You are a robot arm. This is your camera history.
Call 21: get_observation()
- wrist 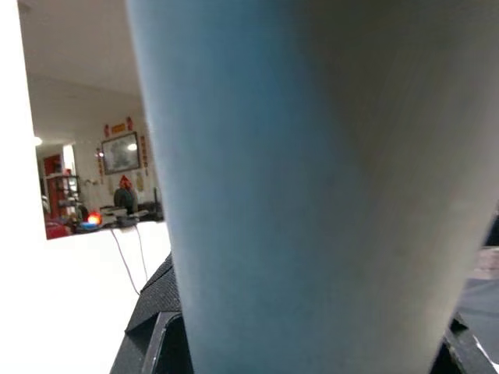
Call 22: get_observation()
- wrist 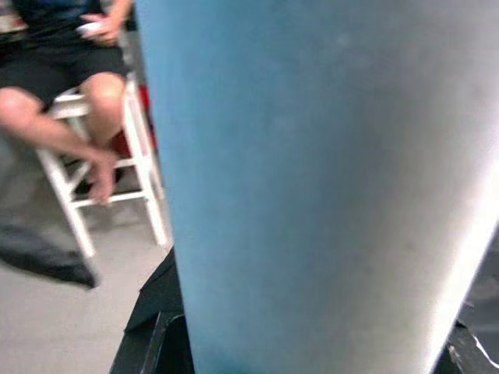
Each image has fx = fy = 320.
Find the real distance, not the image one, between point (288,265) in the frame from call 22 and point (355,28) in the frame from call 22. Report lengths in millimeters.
roughly 34 mm
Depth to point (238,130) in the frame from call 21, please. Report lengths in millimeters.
roughly 42 mm
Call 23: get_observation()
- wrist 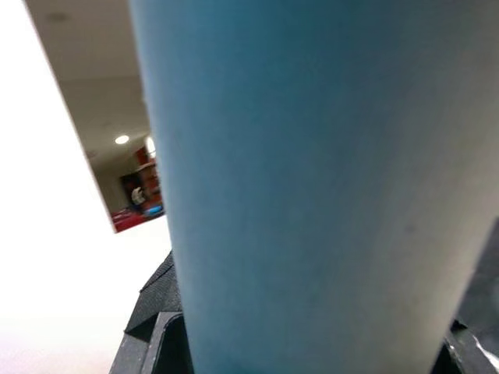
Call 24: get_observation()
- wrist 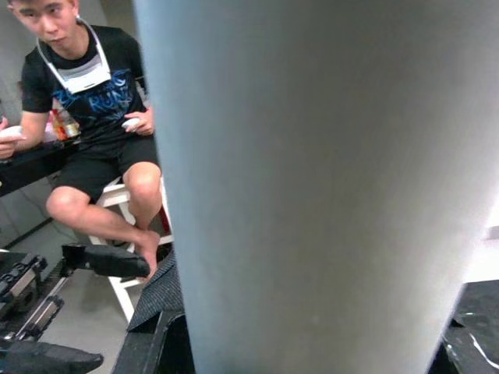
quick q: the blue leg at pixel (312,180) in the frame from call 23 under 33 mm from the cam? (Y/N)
N
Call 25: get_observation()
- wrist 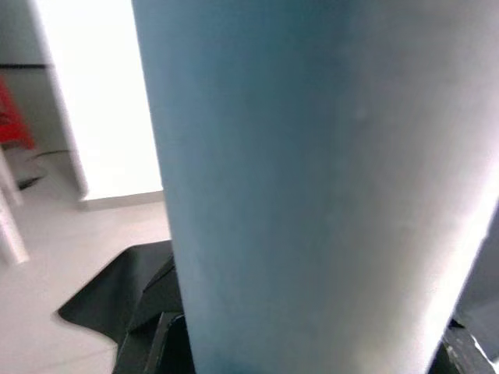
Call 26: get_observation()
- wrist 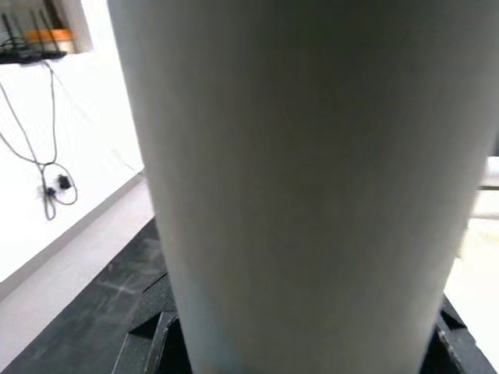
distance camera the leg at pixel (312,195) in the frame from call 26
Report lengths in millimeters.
roughly 43 mm
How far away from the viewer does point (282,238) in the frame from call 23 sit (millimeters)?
roughly 48 mm
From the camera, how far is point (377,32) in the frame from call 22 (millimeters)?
roughly 36 mm
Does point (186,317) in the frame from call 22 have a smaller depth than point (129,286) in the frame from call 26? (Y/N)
Y
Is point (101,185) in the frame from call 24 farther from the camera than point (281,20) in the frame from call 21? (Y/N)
Y
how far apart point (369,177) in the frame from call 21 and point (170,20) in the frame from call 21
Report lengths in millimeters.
roughly 34 mm
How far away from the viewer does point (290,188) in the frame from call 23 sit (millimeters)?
roughly 45 mm
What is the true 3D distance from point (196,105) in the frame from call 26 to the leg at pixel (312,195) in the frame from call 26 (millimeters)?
roughly 20 mm
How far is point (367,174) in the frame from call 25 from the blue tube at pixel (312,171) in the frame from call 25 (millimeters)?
roughly 7 mm
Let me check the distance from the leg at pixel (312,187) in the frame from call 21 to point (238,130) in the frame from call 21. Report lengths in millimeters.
roughly 13 mm
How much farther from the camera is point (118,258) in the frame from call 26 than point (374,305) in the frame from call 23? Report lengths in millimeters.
255 mm
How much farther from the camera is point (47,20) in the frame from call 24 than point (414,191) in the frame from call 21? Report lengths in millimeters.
849 mm
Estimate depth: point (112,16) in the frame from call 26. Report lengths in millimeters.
roughly 45 mm
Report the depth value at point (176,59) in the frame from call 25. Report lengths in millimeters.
roughly 43 mm
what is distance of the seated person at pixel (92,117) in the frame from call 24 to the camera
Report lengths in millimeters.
roughly 1200 mm
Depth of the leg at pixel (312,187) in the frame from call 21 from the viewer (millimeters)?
roughly 43 mm
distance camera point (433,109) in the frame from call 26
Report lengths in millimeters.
roughly 39 mm
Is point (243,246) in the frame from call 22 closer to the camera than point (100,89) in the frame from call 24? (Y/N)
Y
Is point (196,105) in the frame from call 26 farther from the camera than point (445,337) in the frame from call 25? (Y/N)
N
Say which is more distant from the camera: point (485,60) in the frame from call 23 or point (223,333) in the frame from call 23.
point (223,333) in the frame from call 23
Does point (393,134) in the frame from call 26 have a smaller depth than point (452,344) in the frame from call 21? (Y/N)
Y
